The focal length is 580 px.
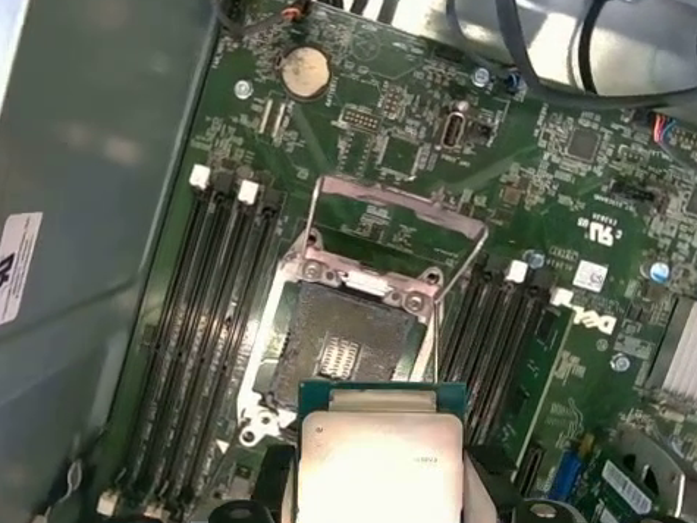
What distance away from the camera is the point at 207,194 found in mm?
245

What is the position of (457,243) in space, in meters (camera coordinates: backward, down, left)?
(-0.256, -0.008, -0.048)

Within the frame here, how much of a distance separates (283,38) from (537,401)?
7.19 inches

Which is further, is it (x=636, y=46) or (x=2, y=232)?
(x=636, y=46)

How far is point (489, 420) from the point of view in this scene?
26.4 centimetres

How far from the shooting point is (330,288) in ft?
0.833

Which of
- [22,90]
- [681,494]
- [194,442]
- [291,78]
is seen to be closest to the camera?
[22,90]

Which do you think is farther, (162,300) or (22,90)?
(162,300)

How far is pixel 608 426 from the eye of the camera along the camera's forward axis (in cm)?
26.7

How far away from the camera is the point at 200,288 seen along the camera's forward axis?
25.7 centimetres

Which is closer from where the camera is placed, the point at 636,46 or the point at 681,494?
the point at 681,494

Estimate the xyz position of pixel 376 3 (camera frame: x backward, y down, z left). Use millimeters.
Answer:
(-257, -116, -13)

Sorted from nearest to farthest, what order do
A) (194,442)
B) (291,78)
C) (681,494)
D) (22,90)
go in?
(22,90) < (681,494) < (291,78) < (194,442)

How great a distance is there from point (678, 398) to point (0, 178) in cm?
27.7

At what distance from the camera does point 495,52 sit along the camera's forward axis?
256mm

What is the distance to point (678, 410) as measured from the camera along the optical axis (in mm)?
266

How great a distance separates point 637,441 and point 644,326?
2.20 inches

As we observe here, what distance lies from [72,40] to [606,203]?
8.53 inches

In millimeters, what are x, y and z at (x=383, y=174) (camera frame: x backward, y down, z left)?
(-253, -38, -15)

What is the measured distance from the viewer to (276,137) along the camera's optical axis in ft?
0.821

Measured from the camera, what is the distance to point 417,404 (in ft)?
0.518
